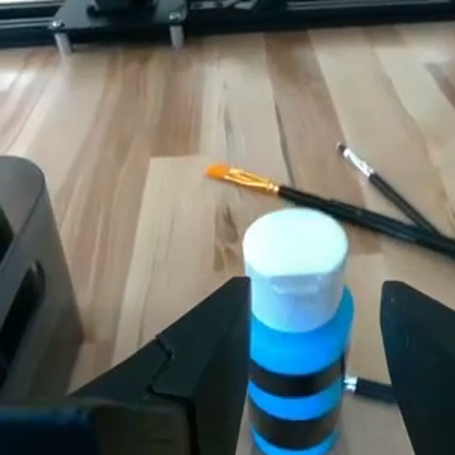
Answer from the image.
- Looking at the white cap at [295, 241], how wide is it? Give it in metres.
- About 0.023 metres.
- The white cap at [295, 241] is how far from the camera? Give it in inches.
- The depth is 4.7 inches.
